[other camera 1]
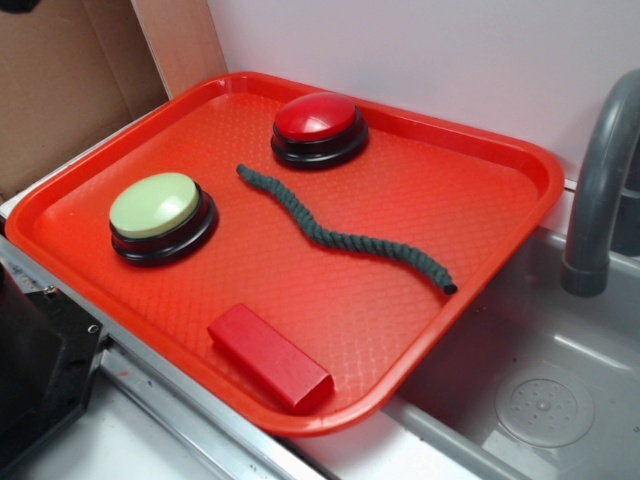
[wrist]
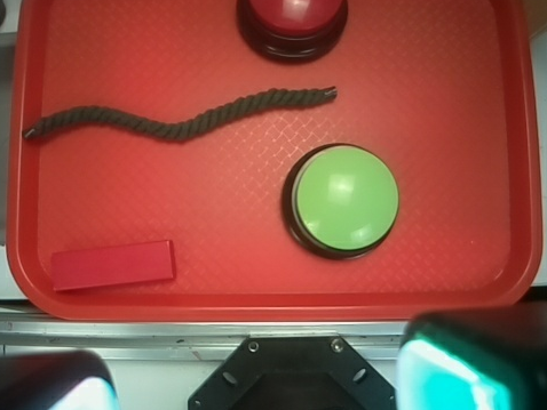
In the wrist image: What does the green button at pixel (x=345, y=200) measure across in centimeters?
7.3 centimetres.
